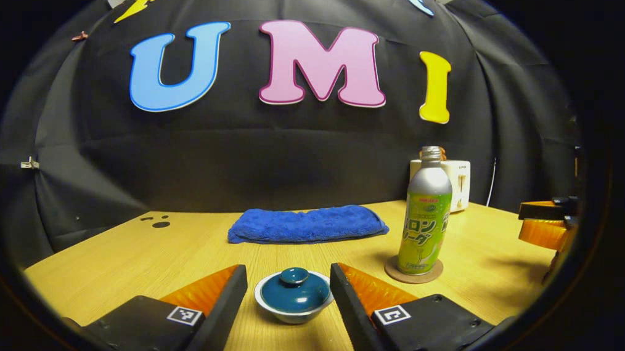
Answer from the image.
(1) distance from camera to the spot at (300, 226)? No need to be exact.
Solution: Depth: 39 cm.
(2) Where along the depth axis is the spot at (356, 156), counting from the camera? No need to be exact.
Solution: The spot at (356, 156) sits about 55 cm away.
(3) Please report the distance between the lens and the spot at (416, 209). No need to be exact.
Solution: It's roughly 21 cm from the lens.
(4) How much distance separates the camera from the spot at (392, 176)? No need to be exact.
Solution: Close to 59 cm.
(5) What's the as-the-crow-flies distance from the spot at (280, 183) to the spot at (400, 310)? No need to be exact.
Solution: Around 49 cm, point to point.
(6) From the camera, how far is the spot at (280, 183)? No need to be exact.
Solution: Maybe 54 cm.
